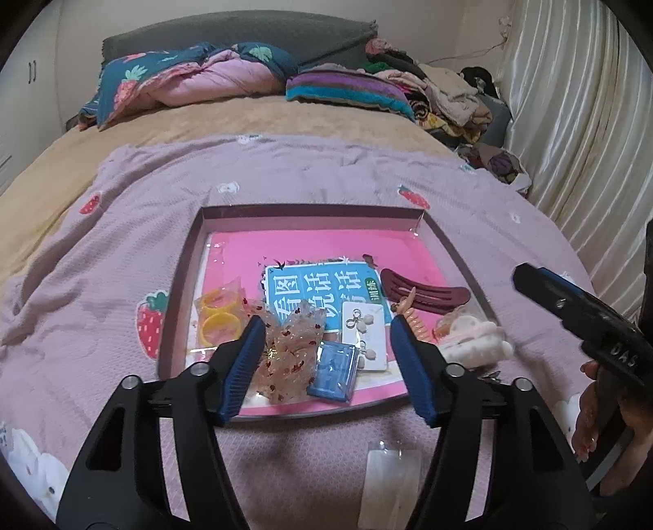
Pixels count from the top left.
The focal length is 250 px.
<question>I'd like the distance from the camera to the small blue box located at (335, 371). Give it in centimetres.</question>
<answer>I'd say 16.5 cm.</answer>
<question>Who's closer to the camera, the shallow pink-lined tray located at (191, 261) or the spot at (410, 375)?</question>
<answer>The spot at (410, 375) is closer to the camera.</answer>
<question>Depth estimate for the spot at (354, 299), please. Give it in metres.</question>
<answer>Approximately 0.251 m.</answer>
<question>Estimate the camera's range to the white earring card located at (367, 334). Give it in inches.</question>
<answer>It's 8.3 in away.</answer>
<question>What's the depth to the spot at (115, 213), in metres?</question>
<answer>Close to 0.270 m.</answer>
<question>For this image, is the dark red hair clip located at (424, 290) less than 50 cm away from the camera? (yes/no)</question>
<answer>Yes</answer>
